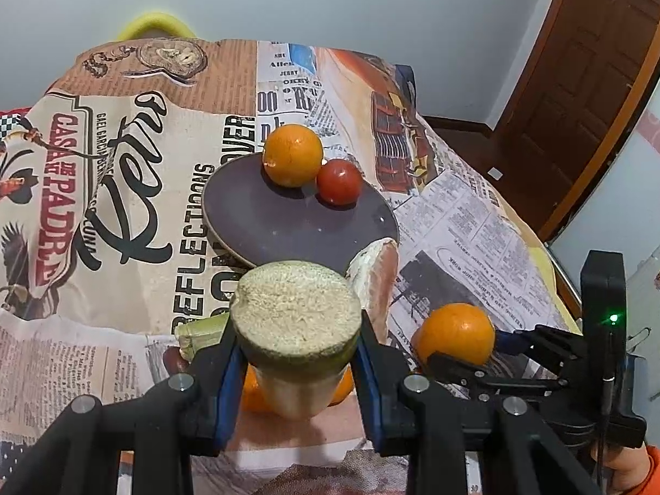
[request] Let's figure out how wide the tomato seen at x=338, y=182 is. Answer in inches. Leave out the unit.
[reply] 1.9
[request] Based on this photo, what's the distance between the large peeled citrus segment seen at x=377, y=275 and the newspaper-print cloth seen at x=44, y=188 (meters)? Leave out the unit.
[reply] 0.323
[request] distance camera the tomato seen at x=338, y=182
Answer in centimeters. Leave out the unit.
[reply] 33.9
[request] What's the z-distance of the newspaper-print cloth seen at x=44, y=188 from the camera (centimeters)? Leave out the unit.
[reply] 26.0
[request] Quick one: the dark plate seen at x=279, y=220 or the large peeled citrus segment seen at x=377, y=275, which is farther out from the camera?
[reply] dark plate
